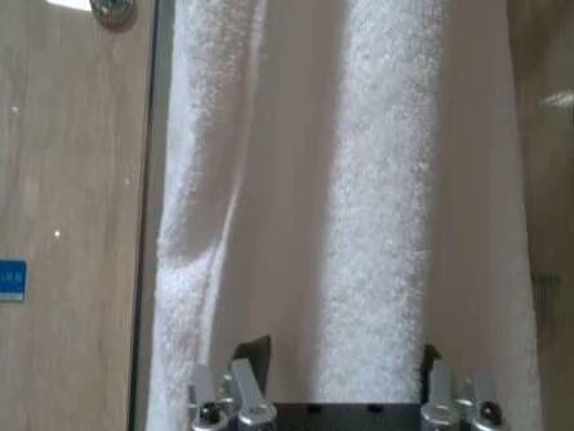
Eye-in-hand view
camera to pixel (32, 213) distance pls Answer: 34.1 in
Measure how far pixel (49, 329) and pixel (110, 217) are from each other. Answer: 7.8 in
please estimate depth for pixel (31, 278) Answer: 33.7 in
